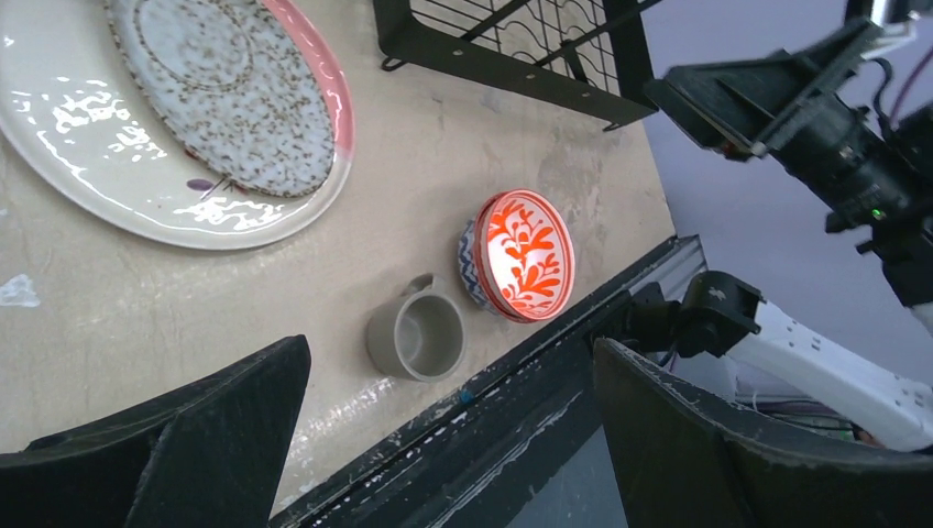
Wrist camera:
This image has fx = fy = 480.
Query: left or right: which way does the red-orange patterned bowl at pixel 526,264 go to reach the cream-and-pink plate at pixel 83,125?
A. left
B. right
Result: A
Query: If the red-orange patterned bowl at pixel 526,264 stays put, does the cream-and-pink plate at pixel 83,125 need a nudge closer to the camera or farther from the camera to meet it?
A. farther
B. closer
Result: A
Query: hand right of the grey speckled oval dish at pixel 215,63?
A. No
B. Yes
Result: B
Query: Hey, can you tell me whether the grey speckled oval dish at pixel 215,63 is closer to the camera or farther from it than the red-orange patterned bowl at pixel 526,264?
A. farther
B. closer
Result: B
Query: Is the red-orange patterned bowl at pixel 526,264 located up or down from the grey speckled oval dish at pixel 215,63, as seen in the picture?
A. down
B. up
Result: A
Query: Assuming the red-orange patterned bowl at pixel 526,264 stays put, should the cream-and-pink plate at pixel 83,125 be carried down or up in the picture to reach it?
A. down
B. up
Result: A
